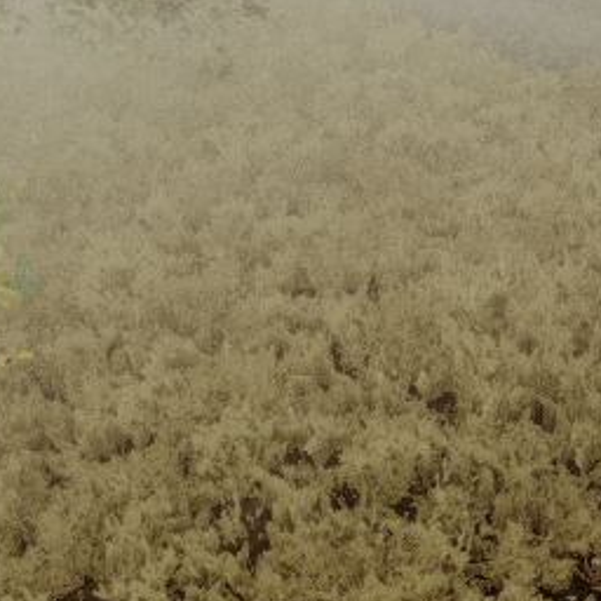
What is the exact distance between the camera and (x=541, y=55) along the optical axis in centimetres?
1030

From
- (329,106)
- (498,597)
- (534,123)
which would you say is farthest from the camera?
(329,106)

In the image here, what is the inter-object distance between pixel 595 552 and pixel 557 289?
251 cm

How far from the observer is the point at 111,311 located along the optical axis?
6.66 m

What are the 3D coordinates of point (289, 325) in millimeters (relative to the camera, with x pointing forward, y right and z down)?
(6878, -109, 258)

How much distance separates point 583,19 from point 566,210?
4920mm

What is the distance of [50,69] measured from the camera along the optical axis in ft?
39.9

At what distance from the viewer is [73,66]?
39.1ft

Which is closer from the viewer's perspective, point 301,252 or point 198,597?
point 198,597

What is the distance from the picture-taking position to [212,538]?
469 cm

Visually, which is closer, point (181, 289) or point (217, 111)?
point (181, 289)

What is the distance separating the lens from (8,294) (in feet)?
11.1

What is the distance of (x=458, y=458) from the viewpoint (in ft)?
15.2

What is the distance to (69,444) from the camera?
217 inches

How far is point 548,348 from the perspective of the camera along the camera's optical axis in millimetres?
5812

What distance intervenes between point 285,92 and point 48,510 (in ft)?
22.3

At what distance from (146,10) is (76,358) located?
15.4ft

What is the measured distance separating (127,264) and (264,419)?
2974mm

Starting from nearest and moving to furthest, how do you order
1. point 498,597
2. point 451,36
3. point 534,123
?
point 498,597 < point 534,123 < point 451,36

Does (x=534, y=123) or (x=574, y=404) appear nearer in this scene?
(x=574, y=404)

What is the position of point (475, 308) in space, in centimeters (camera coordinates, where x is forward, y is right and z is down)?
(613, 139, 10)

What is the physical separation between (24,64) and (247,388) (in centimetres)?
982

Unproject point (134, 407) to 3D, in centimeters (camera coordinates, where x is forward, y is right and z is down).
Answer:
(580, -131, 86)
